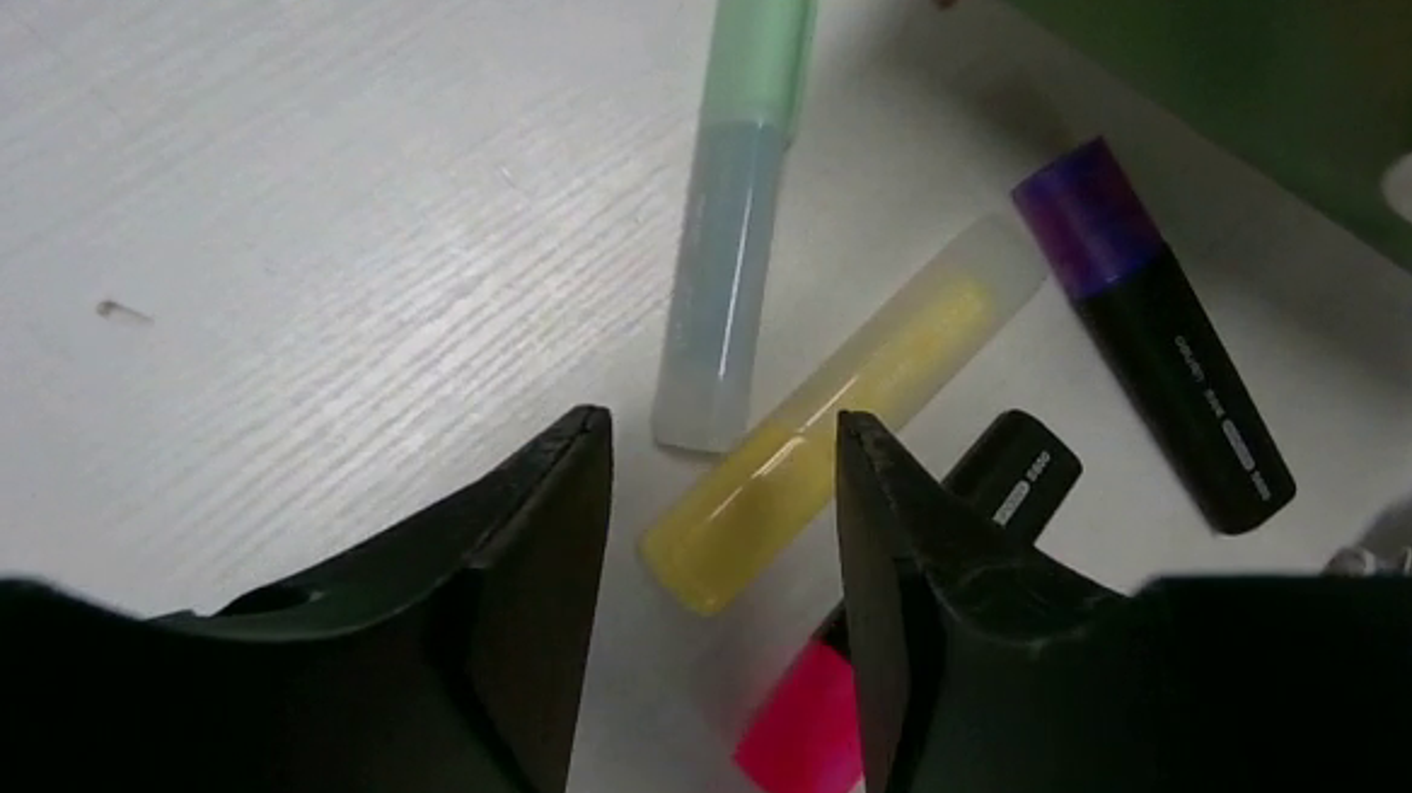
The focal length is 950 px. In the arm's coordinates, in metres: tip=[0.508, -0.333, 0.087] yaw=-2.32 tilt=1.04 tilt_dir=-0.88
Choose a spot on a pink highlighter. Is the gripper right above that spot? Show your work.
Pink highlighter: at (799, 750)
Going straight down, the gripper lands at: (673, 439)
Error right in the image ≈ 0.027 m
Error up in the image ≈ -0.067 m
Image right, in the arm's axes = (cos(yaw), sin(yaw)) = (cos(-2.32), sin(-2.32)) = (-0.681, -0.732)
Image up, in the arm's axes = (-sin(yaw), cos(yaw)) = (0.732, -0.681)
Move = error right · image right + error up · image up = 0.027 · (-0.681, -0.732) + (-0.067) · (0.732, -0.681) = (-0.067, 0.026) m
Target = tip + move = (0.508, -0.333) + (-0.067, 0.026) = (0.441, -0.307) m
Length of the move = √((-0.067)² + 0.026²) = 0.072 m
Lined up (within 0.02 m)? 0.072 ≥ 0.02, so no
